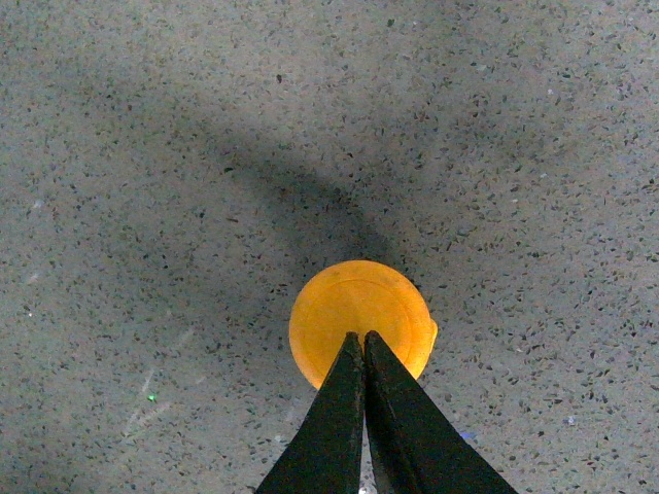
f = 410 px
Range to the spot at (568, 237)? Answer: 6.4in
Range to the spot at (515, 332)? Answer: 6.4in
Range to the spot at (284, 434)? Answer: 7.0in
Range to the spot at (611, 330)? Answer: 6.2in
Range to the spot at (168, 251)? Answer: 7.5in
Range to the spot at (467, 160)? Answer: 6.7in
